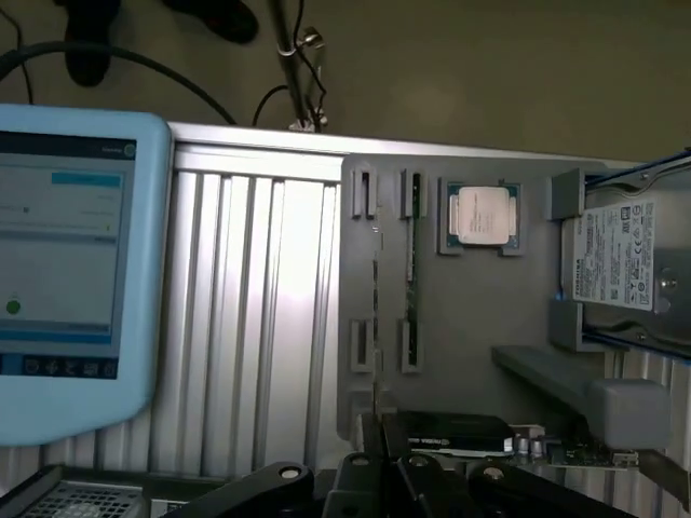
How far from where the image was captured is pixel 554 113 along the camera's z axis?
3.889 ft

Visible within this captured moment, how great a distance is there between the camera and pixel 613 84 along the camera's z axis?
119.4 centimetres

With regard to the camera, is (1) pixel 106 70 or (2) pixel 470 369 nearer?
(2) pixel 470 369

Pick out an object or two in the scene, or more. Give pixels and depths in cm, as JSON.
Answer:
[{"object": "ribbed metal desk", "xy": [248, 302], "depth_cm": 32.5}, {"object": "black card", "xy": [454, 436], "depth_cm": 25.0}, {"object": "grey parts tray", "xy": [475, 313], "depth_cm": 32.6}]

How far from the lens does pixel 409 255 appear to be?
0.317 m

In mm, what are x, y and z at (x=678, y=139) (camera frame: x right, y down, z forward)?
(946, -352, 1190)

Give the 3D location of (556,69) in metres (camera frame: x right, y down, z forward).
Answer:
(0.599, -0.550, 1.189)

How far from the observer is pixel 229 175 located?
32.6 cm

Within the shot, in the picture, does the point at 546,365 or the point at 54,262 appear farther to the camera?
the point at 54,262

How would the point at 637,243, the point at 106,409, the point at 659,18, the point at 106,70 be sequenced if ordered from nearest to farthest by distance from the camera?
the point at 637,243 < the point at 106,409 < the point at 106,70 < the point at 659,18

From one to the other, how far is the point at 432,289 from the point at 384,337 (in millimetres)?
51

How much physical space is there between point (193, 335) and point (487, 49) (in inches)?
47.10

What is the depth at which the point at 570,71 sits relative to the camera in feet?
3.905

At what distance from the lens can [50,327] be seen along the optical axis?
0.933 ft

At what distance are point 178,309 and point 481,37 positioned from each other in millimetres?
1201

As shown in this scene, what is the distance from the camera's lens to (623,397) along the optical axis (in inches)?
7.47

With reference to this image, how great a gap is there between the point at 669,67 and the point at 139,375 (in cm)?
154.4

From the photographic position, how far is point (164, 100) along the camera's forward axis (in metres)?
1.133
